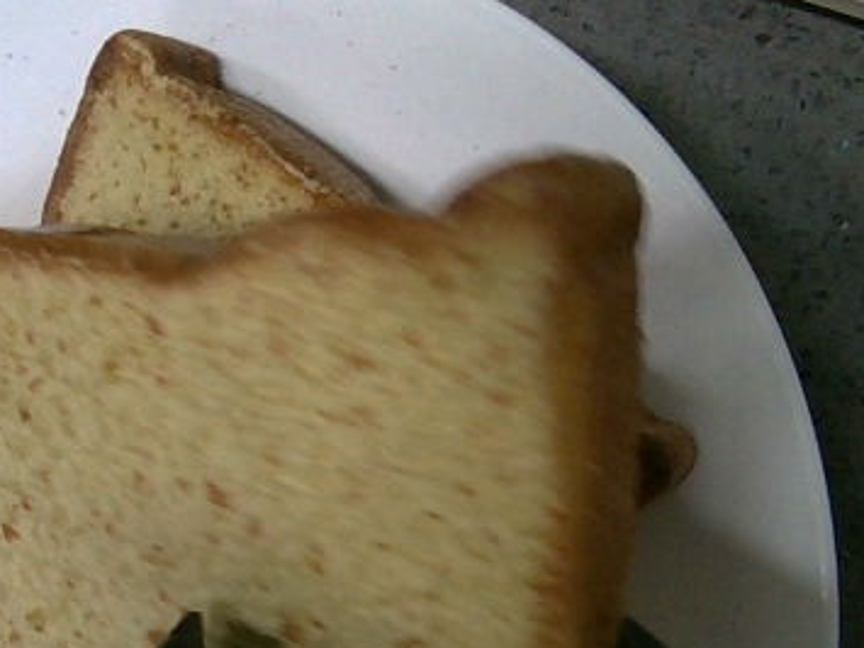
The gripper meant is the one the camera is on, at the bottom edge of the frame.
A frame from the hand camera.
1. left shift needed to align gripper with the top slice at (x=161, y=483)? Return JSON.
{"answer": true}
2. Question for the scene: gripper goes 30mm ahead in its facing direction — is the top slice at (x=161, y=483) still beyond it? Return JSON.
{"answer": false}
